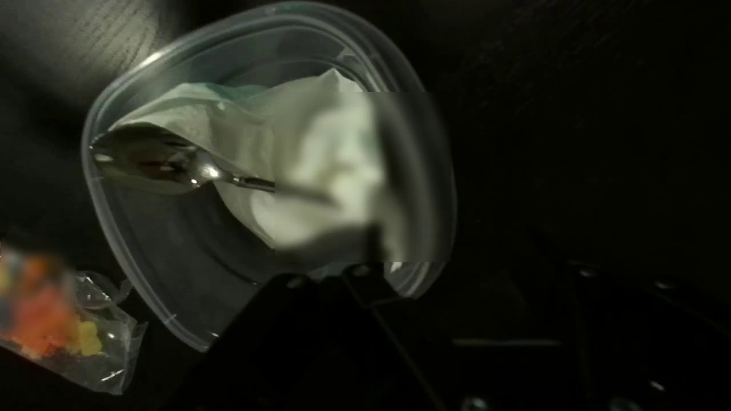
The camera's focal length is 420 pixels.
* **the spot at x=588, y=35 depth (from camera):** 23.8 centimeters.
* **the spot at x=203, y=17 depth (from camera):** 26.2 centimeters.
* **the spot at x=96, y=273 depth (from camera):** 31.5 centimeters.
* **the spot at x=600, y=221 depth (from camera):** 26.1 centimeters.
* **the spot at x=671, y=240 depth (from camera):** 25.9 centimeters.
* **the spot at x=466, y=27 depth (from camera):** 24.5 centimeters.
